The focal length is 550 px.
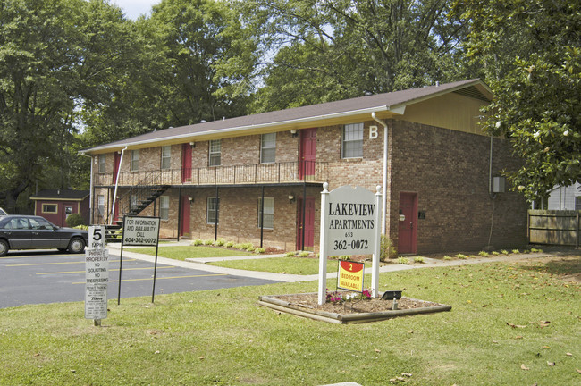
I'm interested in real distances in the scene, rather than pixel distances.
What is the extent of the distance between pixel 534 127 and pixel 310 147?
9.51 m

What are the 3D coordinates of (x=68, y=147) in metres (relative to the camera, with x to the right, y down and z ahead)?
(-21.71, -4.41, 53.41)

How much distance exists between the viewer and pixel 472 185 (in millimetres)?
23094

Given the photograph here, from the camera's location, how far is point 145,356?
6148 mm

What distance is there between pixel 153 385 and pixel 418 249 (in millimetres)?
16453

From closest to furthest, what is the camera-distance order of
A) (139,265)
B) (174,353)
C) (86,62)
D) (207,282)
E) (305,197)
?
1. (174,353)
2. (207,282)
3. (139,265)
4. (305,197)
5. (86,62)

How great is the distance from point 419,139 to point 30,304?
1492 centimetres

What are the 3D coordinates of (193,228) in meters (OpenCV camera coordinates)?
(-5.03, 1.83, 28.33)

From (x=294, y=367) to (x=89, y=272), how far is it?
135 inches

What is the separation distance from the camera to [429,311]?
925cm

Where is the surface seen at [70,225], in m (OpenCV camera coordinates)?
(-14.57, 2.16, 36.12)

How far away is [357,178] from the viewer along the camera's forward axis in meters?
20.3

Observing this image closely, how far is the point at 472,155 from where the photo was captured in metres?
23.2

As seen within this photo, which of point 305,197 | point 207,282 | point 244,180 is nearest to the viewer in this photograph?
point 207,282

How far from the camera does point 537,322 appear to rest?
28.7 ft

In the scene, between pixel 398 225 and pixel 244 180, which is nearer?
pixel 398 225

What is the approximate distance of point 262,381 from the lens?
5.54 meters

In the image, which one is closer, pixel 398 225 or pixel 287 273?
pixel 287 273

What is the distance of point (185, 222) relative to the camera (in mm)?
29234

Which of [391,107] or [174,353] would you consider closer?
[174,353]

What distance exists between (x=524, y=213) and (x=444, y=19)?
61.1 ft

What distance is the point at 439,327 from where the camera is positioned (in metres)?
8.09

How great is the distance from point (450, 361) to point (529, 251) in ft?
64.1
